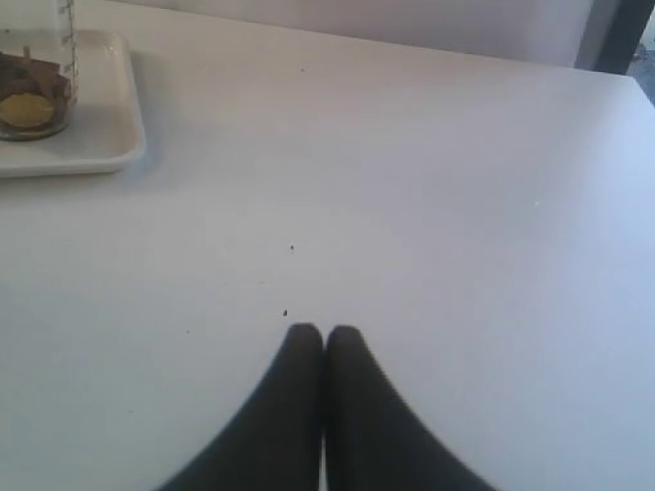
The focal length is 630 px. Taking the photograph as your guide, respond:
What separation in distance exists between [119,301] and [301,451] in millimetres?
277

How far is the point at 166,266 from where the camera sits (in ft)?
1.168

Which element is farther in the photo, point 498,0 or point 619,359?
point 498,0

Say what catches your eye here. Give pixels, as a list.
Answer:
- yellow disc [25, 111]

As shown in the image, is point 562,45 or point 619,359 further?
point 562,45

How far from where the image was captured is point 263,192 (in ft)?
1.387

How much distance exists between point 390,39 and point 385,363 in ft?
1.395

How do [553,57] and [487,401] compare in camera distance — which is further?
[553,57]

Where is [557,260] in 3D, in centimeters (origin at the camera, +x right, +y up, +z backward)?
(14.3, -0.9, -39.9)

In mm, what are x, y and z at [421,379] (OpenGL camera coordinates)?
(46, -65, -314)

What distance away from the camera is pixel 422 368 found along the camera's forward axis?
31.9 cm

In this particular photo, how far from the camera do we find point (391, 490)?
0.068 metres

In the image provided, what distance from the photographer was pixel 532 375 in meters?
0.324

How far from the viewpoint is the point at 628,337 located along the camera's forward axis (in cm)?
35.3

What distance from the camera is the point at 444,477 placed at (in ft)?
0.235

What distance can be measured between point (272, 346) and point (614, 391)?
0.171 metres

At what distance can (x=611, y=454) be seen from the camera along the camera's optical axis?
0.293m

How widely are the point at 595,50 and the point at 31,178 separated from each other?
546 millimetres
